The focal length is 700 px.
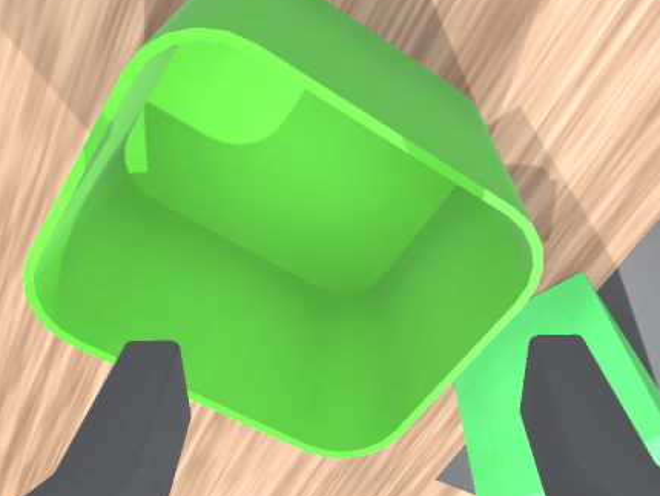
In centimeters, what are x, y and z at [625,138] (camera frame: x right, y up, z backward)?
(9.0, 3.3, -20.6)

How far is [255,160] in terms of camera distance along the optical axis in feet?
0.688

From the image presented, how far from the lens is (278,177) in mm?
212

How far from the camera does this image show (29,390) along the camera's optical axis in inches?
10.34

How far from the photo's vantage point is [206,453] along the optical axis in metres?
0.278

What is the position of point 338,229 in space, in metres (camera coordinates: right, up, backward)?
(0.003, 0.006, -0.221)

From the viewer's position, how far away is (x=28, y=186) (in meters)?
0.219

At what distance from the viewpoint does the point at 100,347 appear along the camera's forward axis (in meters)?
0.161

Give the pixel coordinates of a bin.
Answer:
(287, 220)

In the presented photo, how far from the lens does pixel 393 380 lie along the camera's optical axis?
186 millimetres

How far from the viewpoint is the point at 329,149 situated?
0.207m
